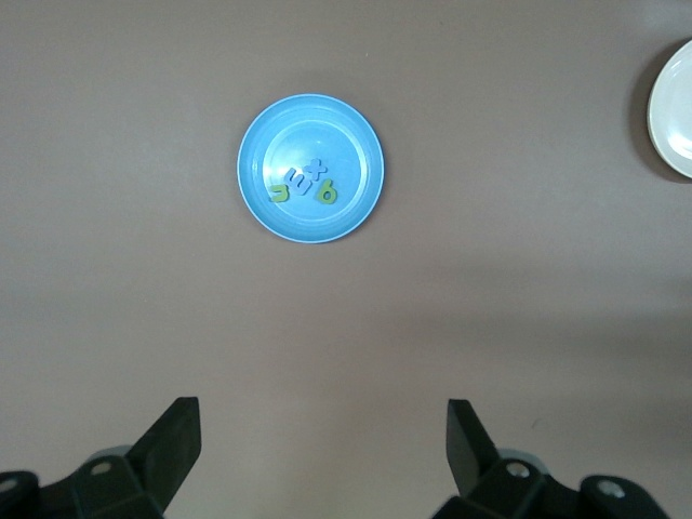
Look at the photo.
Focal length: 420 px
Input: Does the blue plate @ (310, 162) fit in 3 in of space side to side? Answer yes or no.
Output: No
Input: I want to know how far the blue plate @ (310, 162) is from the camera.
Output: 585 mm
